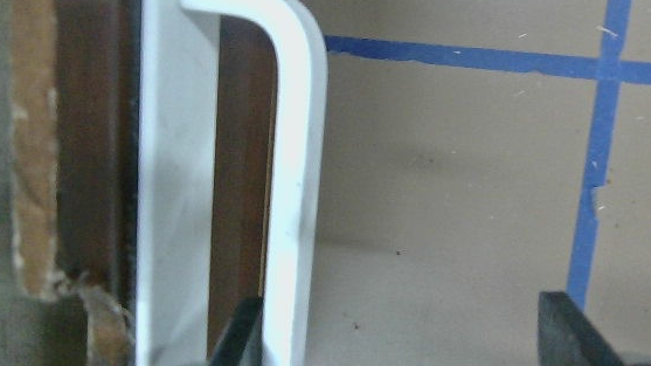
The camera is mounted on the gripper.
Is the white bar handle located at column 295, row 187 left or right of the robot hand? Left
